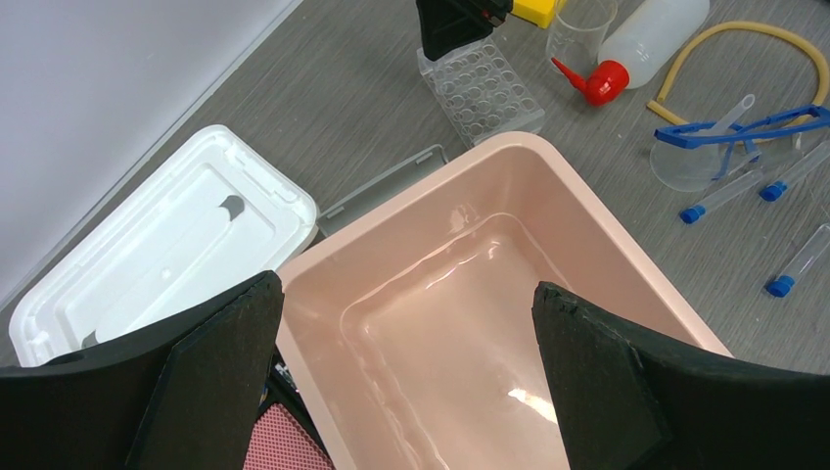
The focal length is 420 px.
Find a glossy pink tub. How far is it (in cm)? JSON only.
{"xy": [407, 338], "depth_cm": 38.6}
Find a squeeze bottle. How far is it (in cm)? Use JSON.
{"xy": [649, 36], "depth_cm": 39.9}
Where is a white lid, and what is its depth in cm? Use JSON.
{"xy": [211, 224], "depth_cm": 42.1}
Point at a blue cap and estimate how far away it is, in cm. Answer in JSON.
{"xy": [779, 288], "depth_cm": 35.6}
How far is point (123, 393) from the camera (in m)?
0.068
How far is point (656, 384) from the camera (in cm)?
7.5
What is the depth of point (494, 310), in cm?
38.4
